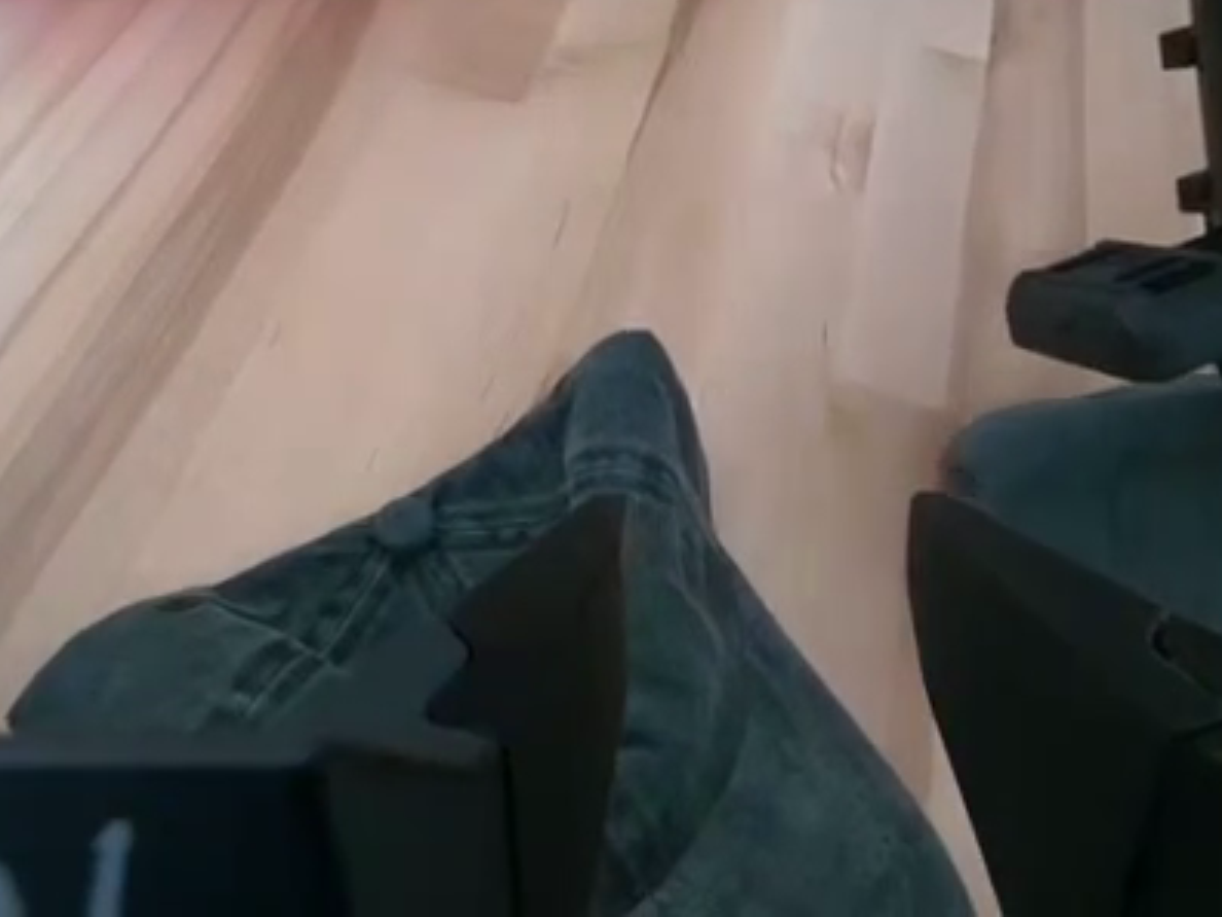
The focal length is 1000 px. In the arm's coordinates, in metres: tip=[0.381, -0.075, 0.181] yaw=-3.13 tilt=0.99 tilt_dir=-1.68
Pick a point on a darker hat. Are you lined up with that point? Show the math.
Darker hat: at (652, 473)
Going straight down, the gripper lands at: (602, 860)
Gap right in the image ≈ 0.003 m
Gap up in the image ≈ 0.079 m
Image right, in the arm's axes = (cos(yaw), sin(yaw)) = (cos(-3.13), sin(-3.13)) = (-1.000, -0.012)
Image up, in the arm's axes = (-sin(yaw), cos(yaw)) = (0.012, -1.000)
Move = gap right × image right + gap up × image up = 0.003 × (-1.000, -0.012) + 0.079 × (0.012, -1.000) = (-0.002, -0.079) m
New position = tip + move = (0.381, -0.075) + (-0.002, -0.079) = (0.379, -0.154) m
Distance to move = √((-0.002)² + (-0.079)²) = 0.079 m
Lined up (within 0.02 m)? 0.079 ≥ 0.02, so no
